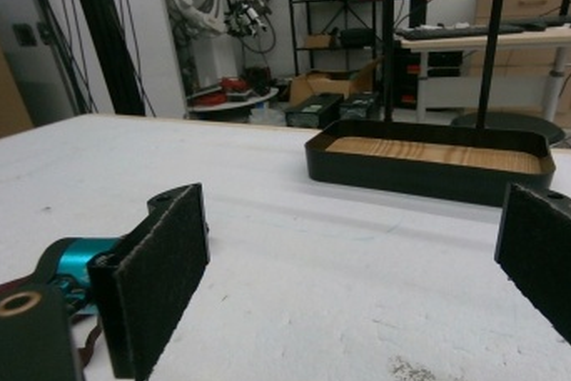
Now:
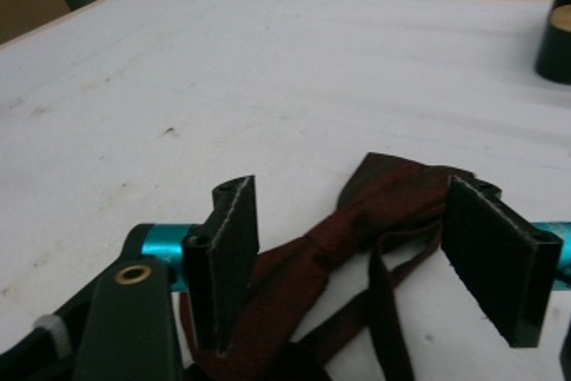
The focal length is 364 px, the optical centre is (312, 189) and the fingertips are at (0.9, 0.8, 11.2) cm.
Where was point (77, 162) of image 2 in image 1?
out of view
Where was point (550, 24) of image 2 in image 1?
[309, 145]
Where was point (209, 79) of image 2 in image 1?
[94, 178]
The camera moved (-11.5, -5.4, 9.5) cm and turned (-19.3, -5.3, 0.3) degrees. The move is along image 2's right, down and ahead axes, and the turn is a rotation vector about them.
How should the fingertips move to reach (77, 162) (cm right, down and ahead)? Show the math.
Same point in image 1: out of view, so can't triangulate
Depth ≈ 22.2 cm
Right of the camera ≈ -14.5 cm
Down from the camera ≈ -1.7 cm
Offset = (right, down, depth) - fingertips = (-14.5, -1.7, 22.2) - (0.9, 0.8, 11.2) = (-15.4, -2.5, 11.0) cm
Between the fingers? no
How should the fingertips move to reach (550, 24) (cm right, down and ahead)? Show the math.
Same point in image 1: (309, 145)
Lens distortion: small
Without the rotation = (309, 145) rotated by (19.3, 5.3, -0.3) degrees = (344, 9)
Disparity in x = 344 - 550 = -206 px
Pixels from centre = 344 - 312 = 32 px
Depth = (focal length · move right - pixels from centre · move ahead) / disparity = (364 · (-11.5) - 32 · 9.5) / (-206) = (-4186 - 304) / (-206) = -4490 / (-206) = 21.8 cm
Right of the camera ≈ 14.4 cm
Down from the camera ≈ -10.0 cm
Offset = (right, down, depth) - fingertips = (14.4, -10.0, 21.8) - (0.9, 0.8, 11.2) = (13.5, -10.8, 10.6) cm
Between the fingers? no
